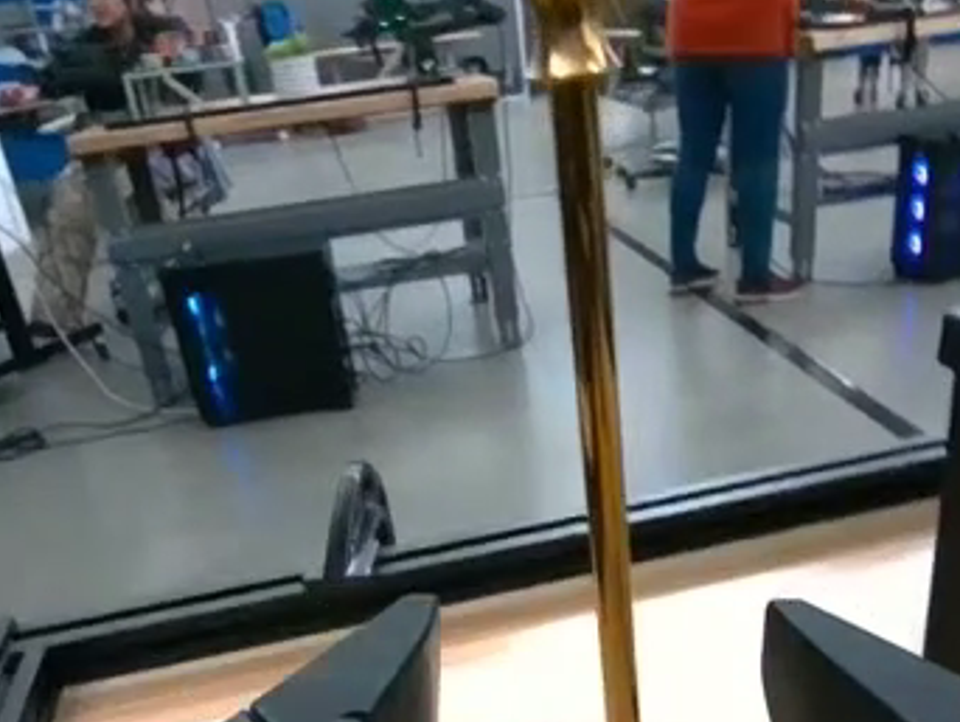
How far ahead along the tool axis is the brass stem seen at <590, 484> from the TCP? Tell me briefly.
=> Estimated 0.039 m.
